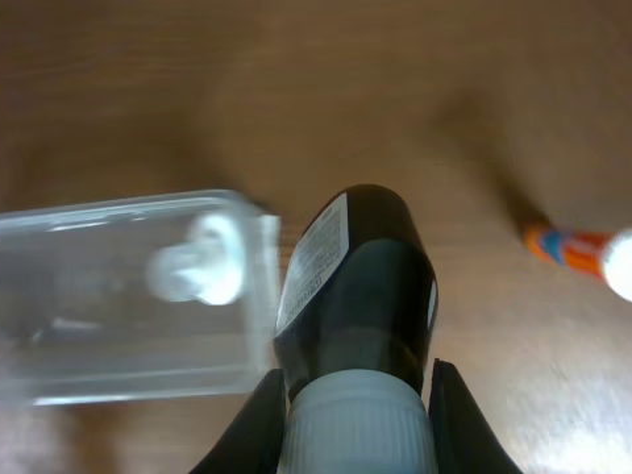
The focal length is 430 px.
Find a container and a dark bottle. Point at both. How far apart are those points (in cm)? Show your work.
Container: pixel (99, 302), depth ≈ 39.4 cm
Dark bottle: pixel (360, 290), depth ≈ 10.1 cm
Offset in the image plane ≈ 23.0 cm
Depth offset = 39.4 - 10.1 = 29.3 cm
Distance = √(offset in the image plane² + depth offset²) = √(23.0² + 29.3²) = 37.2 cm
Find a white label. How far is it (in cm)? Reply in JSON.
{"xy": [321, 248], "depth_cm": 12.4}
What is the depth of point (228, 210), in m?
0.271
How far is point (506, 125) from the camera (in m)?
0.340
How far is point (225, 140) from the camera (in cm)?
36.7
